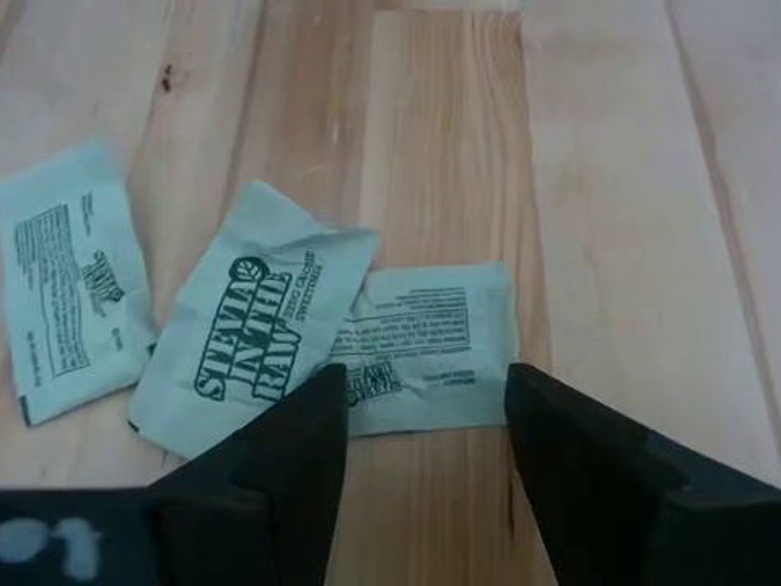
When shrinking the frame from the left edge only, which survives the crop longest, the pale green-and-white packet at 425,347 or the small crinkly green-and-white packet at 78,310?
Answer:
The pale green-and-white packet.
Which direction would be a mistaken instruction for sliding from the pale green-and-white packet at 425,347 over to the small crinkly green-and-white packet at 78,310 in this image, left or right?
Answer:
Right.
